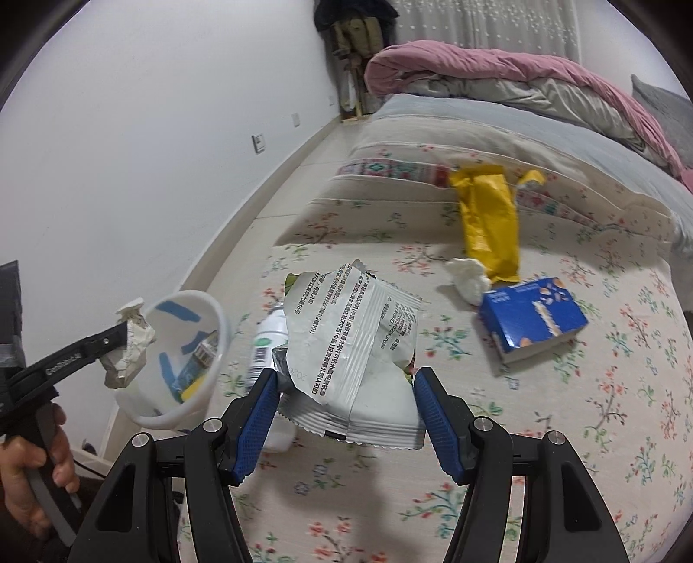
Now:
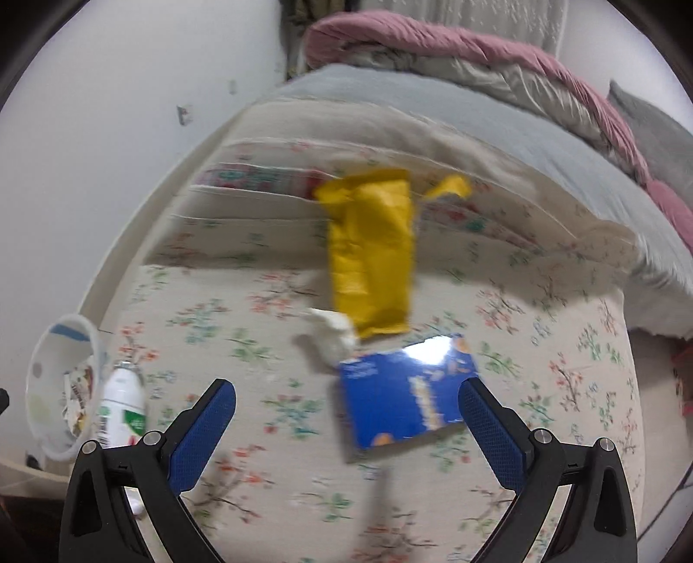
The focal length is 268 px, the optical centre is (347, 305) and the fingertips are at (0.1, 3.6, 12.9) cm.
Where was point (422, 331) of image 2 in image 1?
[529, 281]
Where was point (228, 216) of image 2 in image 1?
[374, 198]
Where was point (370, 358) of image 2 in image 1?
[503, 290]
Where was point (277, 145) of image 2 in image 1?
[408, 146]
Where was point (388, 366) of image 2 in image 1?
[516, 294]
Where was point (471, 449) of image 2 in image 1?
[579, 365]
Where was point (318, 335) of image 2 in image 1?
[458, 281]
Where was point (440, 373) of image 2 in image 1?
[551, 299]
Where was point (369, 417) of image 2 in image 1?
[511, 327]
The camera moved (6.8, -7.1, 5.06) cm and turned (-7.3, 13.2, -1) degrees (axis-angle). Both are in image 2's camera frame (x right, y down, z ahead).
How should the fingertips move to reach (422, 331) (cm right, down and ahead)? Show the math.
Same point in image 1: (529, 281)
Lens distortion: significant, but it mostly cancels in the depth
With the camera's turn undone = (529, 281) rotated by (7.3, -13.2, 1) degrees = (453, 253)
Shift in y = 253 - 331 = -78 px
Pixels from centre = 253 - 305 = -52 px
Depth = (focal length × move down - pixels from centre × move ahead) / shift = (268 × (-7.1) - (-52) × 5.06) / (-78) = (-1902.8 - (-263.12)) / (-78) = -1639.68 / (-78) = 21.0 cm
Right of the camera ≈ 6.1 cm
Down from the camera ≈ 2.1 cm
Offset = (right, down, depth) - fingertips = (6.1, 2.1, 21.0) - (0.1, 3.6, 12.9) = (6.0, -1.5, 8.1) cm
Is that point where the fingertips would close? no
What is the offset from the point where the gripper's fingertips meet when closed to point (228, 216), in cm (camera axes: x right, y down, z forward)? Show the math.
Same point in image 1: (374, 198)
Lens distortion: too large to triangulate
Estimated depth ≈ 19.4 cm
Right of the camera ≈ -9.7 cm
Down from the camera ≈ -7.2 cm
Offset = (right, down, depth) - fingertips = (-9.7, -7.2, 19.4) - (0.1, 3.6, 12.9) = (-9.8, -10.8, 6.5) cm
Is that point where the fingertips would close? no
